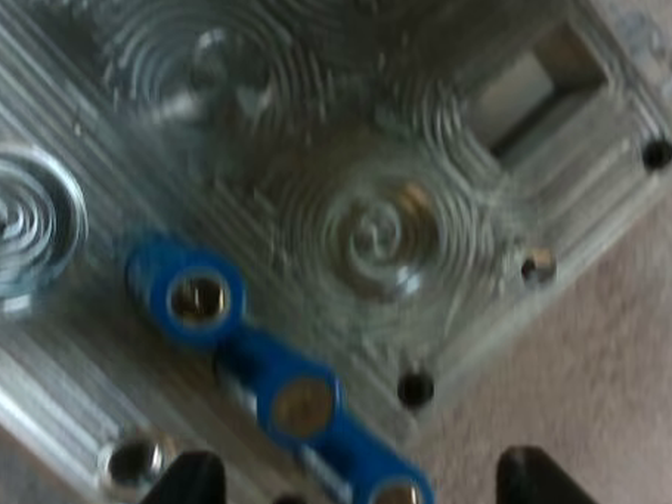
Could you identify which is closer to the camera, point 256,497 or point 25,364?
point 25,364

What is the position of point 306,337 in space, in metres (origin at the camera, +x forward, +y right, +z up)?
(0.225, -0.007, -0.022)

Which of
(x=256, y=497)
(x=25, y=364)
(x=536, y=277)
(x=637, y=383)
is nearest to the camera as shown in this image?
(x=25, y=364)

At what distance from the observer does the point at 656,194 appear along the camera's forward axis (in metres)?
0.26

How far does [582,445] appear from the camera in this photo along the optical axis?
1.064ft

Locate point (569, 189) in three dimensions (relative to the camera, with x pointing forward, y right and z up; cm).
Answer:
(24.6, 6.3, 1.7)

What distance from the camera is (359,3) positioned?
0.22 meters

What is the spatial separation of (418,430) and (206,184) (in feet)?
0.28

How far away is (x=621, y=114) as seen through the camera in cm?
24.8

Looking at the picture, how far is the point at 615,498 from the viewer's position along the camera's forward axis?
331mm

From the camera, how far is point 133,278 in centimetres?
20.7

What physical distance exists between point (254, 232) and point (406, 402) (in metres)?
0.06

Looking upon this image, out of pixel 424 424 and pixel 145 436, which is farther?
pixel 424 424

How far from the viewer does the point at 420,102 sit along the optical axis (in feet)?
0.75

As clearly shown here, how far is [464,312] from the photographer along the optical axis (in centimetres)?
23.9

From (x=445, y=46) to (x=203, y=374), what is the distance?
102mm

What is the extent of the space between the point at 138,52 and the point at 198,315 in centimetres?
6.2

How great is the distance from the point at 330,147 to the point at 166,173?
0.04m

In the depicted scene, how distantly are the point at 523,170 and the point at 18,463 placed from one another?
16.6cm

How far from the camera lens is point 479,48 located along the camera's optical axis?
0.762ft

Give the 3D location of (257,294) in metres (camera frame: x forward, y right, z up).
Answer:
(0.220, -0.019, -0.011)

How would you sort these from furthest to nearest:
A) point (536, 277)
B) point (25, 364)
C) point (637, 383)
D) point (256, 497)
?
1. point (637, 383)
2. point (536, 277)
3. point (256, 497)
4. point (25, 364)

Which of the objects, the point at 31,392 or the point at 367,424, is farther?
the point at 367,424
